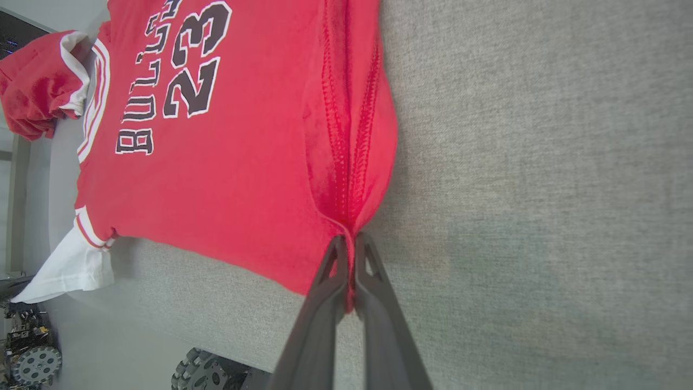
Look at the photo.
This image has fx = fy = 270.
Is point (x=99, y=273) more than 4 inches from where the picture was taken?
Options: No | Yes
Yes
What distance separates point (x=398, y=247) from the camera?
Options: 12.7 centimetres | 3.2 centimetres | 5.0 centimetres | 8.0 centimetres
12.7 centimetres
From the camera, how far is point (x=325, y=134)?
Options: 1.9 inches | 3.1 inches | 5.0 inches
5.0 inches
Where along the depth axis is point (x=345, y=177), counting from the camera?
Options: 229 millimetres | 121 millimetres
121 millimetres
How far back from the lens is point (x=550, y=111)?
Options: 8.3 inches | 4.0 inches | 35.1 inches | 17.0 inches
4.0 inches
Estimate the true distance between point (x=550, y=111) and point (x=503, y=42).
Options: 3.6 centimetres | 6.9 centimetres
3.6 centimetres
